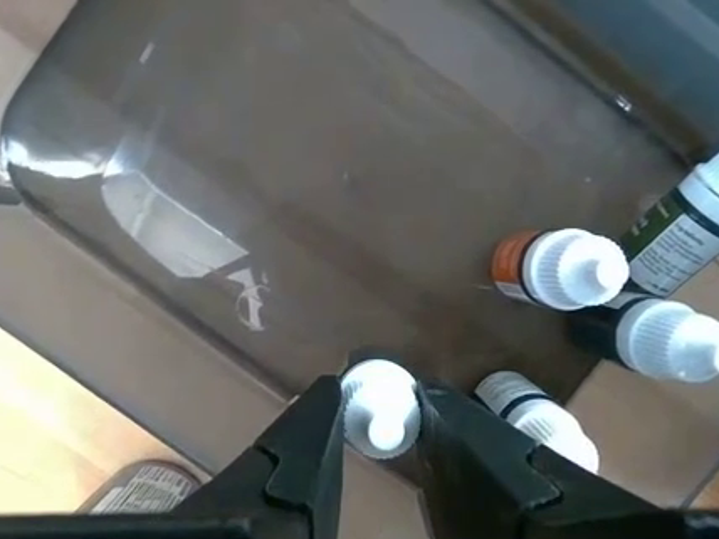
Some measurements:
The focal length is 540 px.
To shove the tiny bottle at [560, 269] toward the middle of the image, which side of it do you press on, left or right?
Right.
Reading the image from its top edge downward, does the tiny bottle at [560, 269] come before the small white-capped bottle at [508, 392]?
Yes.
